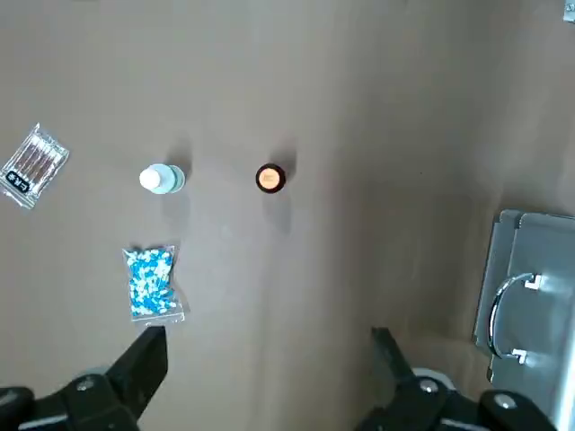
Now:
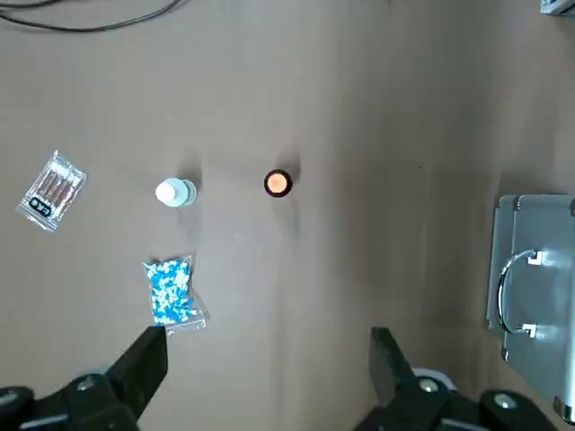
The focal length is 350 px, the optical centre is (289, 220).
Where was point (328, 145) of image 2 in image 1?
[327, 141]
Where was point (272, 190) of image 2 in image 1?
[264, 186]
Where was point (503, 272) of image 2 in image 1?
[498, 293]
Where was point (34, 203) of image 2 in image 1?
[11, 177]
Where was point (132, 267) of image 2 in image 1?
[111, 253]
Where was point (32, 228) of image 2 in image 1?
[9, 205]
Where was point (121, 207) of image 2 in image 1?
[104, 189]
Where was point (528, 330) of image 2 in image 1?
[518, 356]
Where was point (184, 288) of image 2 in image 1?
[165, 279]
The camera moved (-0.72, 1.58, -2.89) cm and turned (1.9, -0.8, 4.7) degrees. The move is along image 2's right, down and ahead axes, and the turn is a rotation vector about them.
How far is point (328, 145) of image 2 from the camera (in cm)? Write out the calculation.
Match in image 1: (327, 141)
Lens distortion: small
Without the rotation = (327, 141) rotated by (-1.9, 0.8, -4.7) degrees = (326, 150)
Shift in y = 150 − 145 = 5 px, too small to triangulate
Depth ≈ 61.4 cm
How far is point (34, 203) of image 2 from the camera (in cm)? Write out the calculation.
Match in image 1: (11, 177)
Lens distortion: small
Without the rotation = (11, 177) rotated by (-1.9, 0.8, -4.7) degrees = (17, 212)
Shift in x = 17 − 34 = -17 px
Pixels from centre = 17 − 289 = -272 px
Depth = (focal length × move right − pixels from centre × move ahead) ÷ shift = (350 × (-0.72) − (-272) × (-2.89)) ÷ (-17) = (-252 − 786.08) ÷ (-17) = -1038.08 ÷ (-17) = 61.1 cm
